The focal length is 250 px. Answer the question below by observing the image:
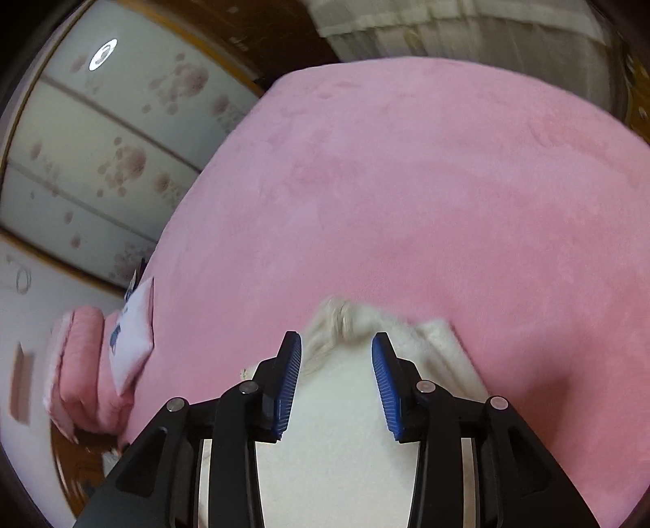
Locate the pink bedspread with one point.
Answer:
[406, 202]

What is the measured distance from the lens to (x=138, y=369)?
0.705 m

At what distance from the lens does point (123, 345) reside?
75.5 centimetres

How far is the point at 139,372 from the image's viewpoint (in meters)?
0.699

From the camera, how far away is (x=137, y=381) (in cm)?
68.0

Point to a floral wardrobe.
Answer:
(101, 142)
